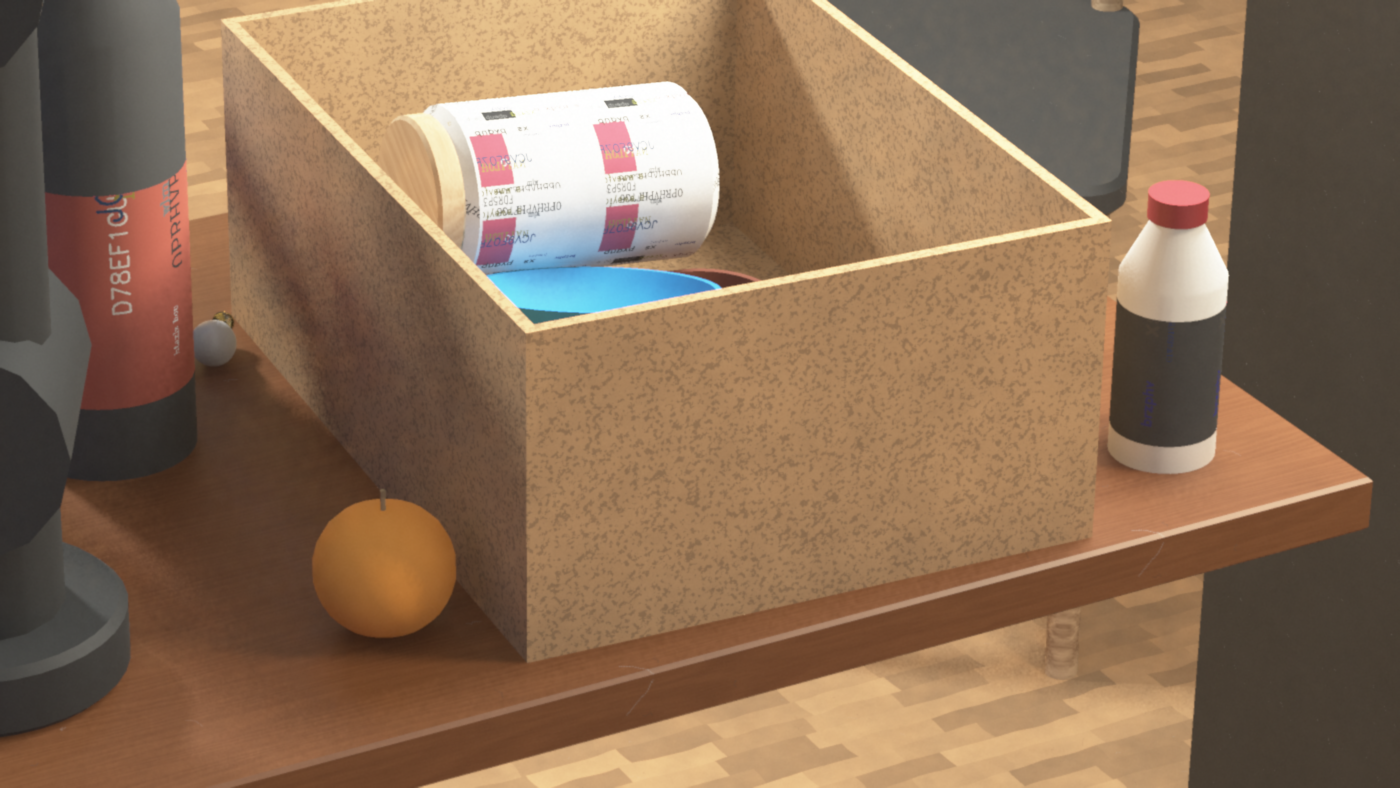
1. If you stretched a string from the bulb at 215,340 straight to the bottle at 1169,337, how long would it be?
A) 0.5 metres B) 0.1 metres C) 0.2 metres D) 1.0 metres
A) 0.5 metres
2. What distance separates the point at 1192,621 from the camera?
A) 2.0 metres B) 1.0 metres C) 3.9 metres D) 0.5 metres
C) 3.9 metres
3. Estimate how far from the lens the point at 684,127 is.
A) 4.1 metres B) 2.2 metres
B) 2.2 metres
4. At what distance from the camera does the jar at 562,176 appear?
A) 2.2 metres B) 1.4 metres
A) 2.2 metres
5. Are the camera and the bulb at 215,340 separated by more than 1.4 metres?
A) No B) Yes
B) Yes
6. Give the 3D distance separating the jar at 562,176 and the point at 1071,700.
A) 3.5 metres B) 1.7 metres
B) 1.7 metres
